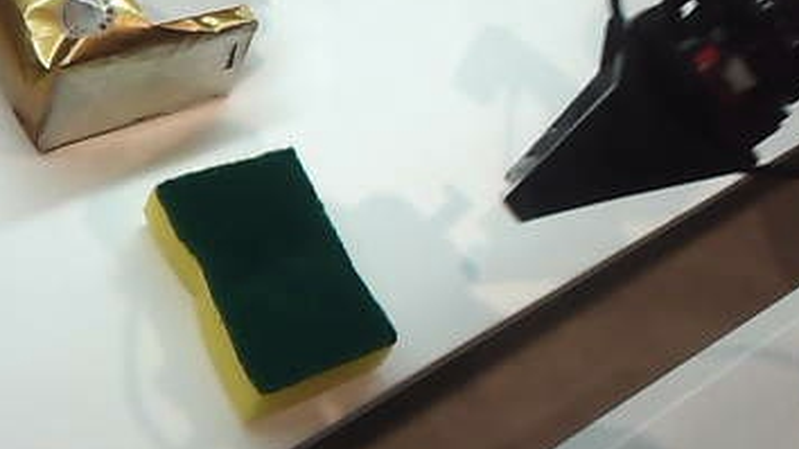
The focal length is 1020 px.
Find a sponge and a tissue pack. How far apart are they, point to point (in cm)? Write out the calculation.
Sponge: at (292, 317), depth ≈ 42.0 cm
Tissue pack: at (75, 55), depth ≈ 41.3 cm
Offset across the image ≈ 13.7 cm
Depth offset = 42.0 - 41.3 = 0.7 cm
Total distance = √(offset across the image² + depth offset²) = √(13.7² + 0.7²) = 13.7 cm
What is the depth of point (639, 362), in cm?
53.4
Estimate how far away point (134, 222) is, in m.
0.448
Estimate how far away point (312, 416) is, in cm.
43.0
